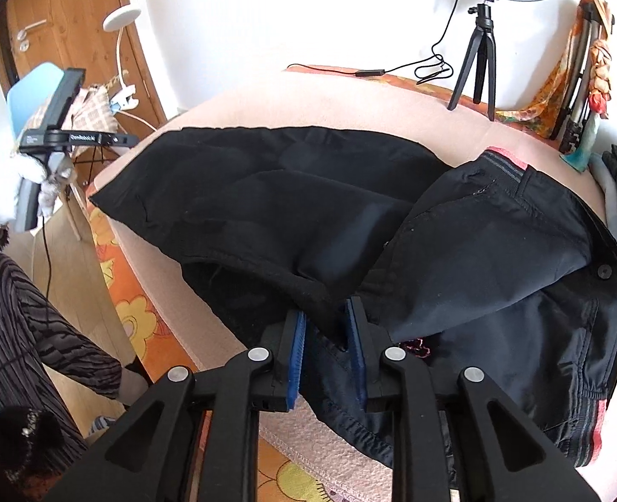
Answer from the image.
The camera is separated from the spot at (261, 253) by 17.6 cm.
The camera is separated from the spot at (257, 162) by 27.9 cm.
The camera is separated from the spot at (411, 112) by 34.9 cm.
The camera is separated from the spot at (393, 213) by 18.9 cm.
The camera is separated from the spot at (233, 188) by 23.5 cm.
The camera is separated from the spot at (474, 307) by 12.9 cm.
